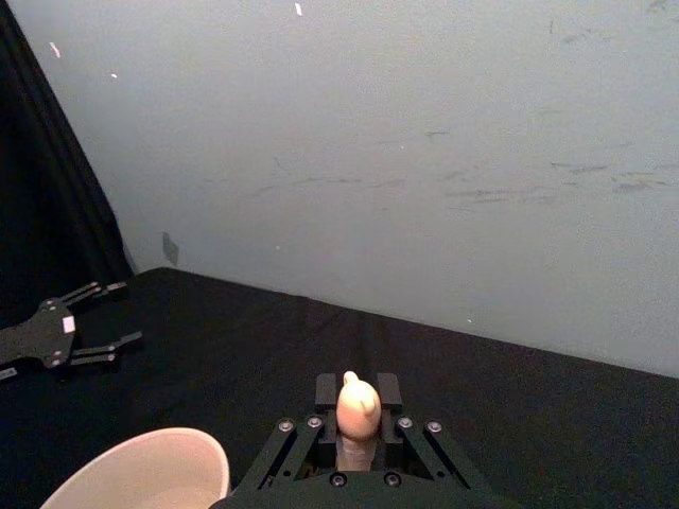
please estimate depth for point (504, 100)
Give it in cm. roughly 34.1 centimetres
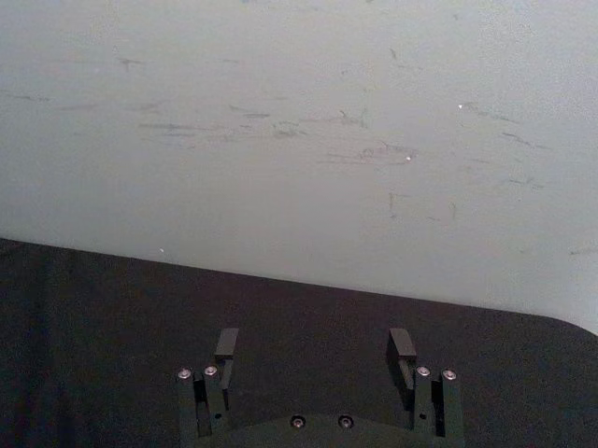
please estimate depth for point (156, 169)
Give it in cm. roughly 39.4 centimetres
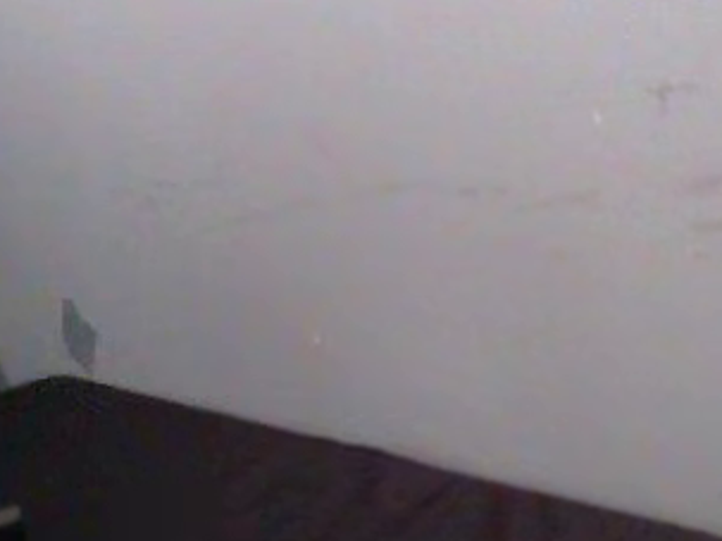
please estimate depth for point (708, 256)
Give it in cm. roughly 41.1 centimetres
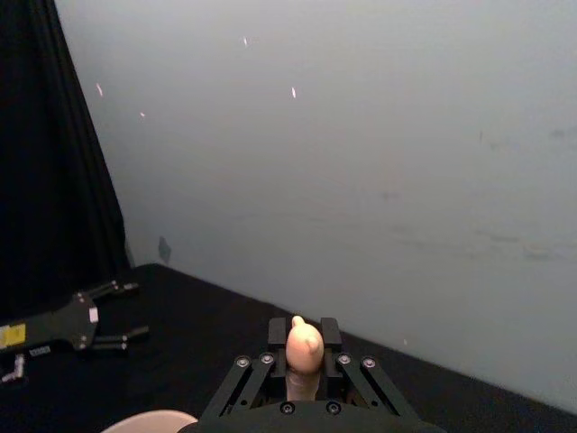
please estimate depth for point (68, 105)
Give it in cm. roughly 90.5 centimetres
